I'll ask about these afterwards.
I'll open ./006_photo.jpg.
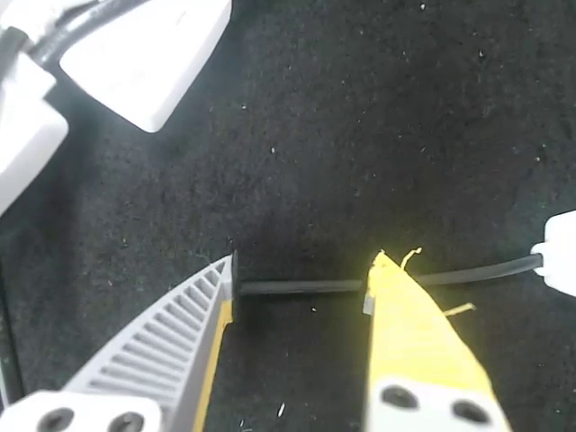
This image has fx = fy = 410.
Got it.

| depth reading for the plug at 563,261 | 148 mm. |
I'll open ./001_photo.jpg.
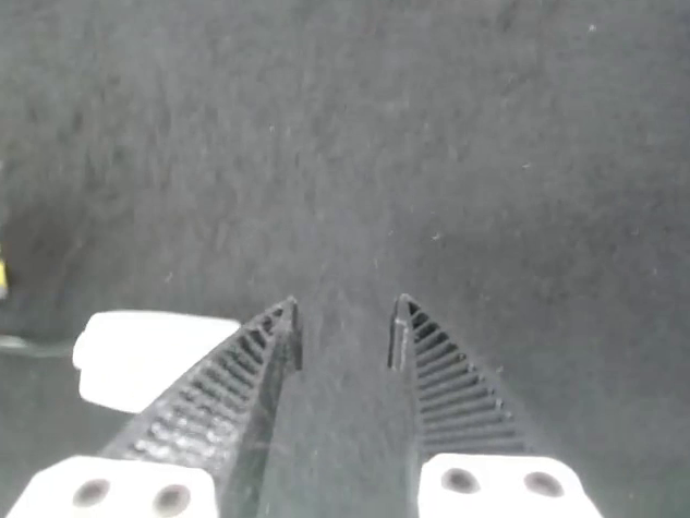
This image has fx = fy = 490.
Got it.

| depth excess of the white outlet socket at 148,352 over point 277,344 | 48 mm. |
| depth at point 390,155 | 167 mm. |
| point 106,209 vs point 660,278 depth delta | 28 mm. |
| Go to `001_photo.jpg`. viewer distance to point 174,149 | 179 mm. |
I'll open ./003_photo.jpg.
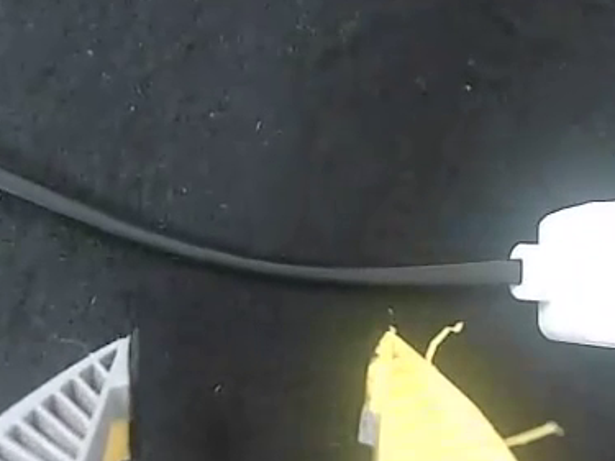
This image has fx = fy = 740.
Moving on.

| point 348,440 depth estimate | 157 mm. |
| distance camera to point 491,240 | 173 mm. |
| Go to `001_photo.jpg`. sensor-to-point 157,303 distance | 178 mm. |
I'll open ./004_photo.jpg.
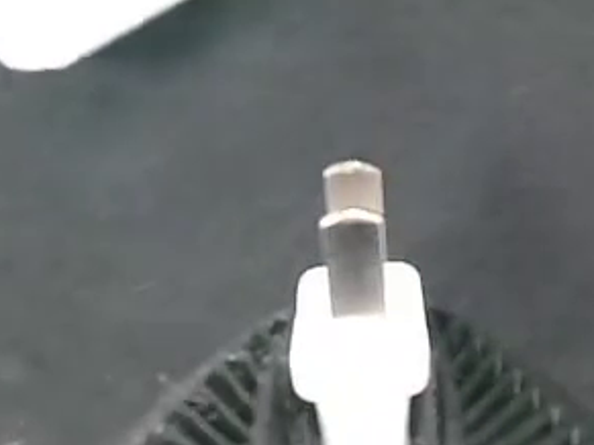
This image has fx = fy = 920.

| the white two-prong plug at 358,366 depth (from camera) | 114 mm. |
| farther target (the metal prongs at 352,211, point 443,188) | Point 443,188. |
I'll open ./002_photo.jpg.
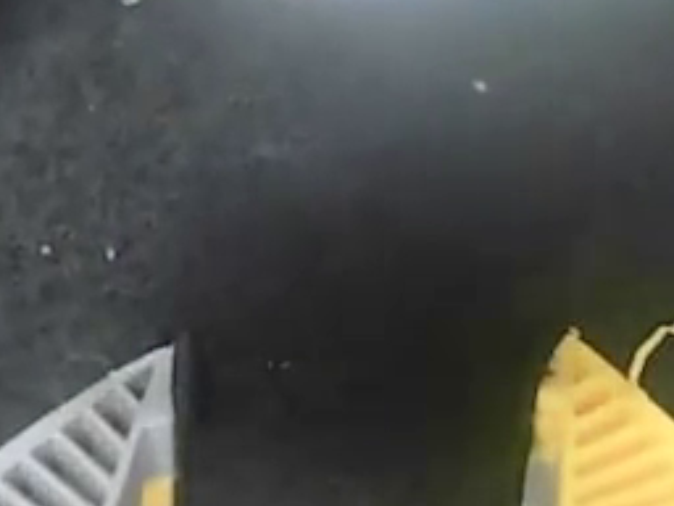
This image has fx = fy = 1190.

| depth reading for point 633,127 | 113 mm. |
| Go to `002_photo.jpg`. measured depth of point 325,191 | 114 mm. |
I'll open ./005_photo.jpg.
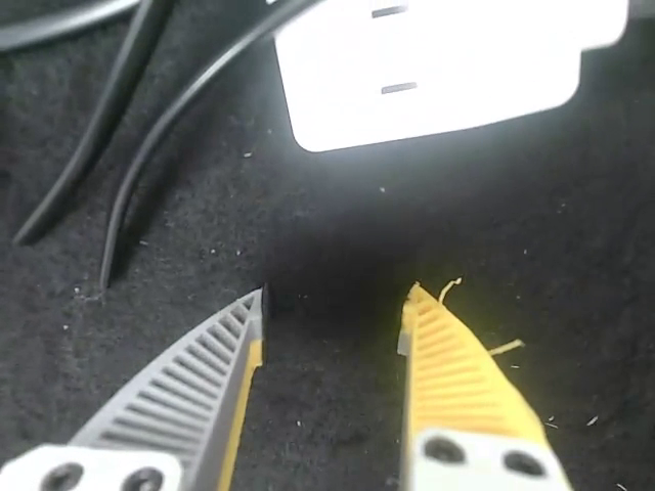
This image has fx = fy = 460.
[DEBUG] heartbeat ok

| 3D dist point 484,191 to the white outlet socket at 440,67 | 43 mm. |
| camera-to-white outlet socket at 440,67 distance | 78 mm. |
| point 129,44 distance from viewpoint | 72 mm. |
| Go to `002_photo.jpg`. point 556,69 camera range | 110 mm. |
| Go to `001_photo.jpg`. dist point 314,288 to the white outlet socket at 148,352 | 58 mm. |
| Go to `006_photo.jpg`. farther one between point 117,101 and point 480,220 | Point 480,220. |
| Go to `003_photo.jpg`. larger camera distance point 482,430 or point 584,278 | Point 584,278. |
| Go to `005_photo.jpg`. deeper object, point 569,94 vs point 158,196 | Point 158,196. |
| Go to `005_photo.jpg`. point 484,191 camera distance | 112 mm. |
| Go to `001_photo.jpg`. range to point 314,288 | 169 mm. |
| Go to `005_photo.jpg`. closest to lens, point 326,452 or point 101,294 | Point 101,294. |
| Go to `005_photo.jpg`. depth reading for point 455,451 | 75 mm. |
